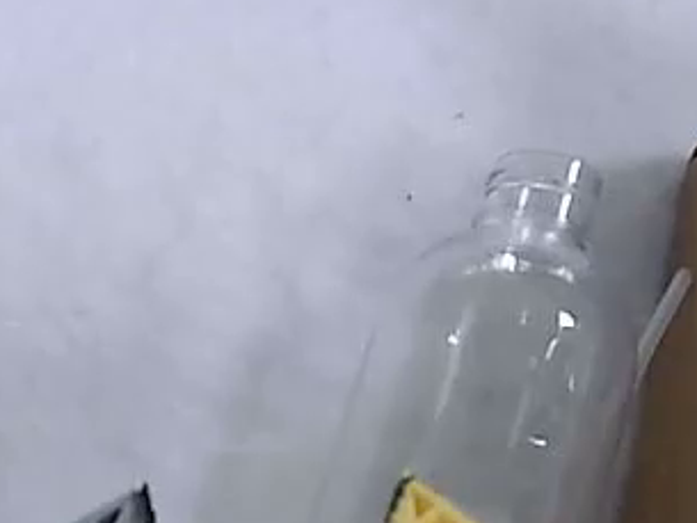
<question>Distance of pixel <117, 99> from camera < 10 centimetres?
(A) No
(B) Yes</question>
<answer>A</answer>
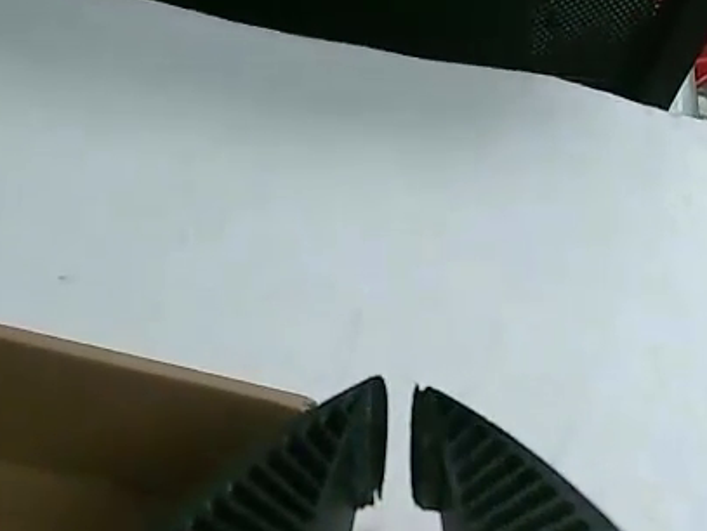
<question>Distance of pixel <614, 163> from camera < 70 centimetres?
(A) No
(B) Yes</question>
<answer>B</answer>
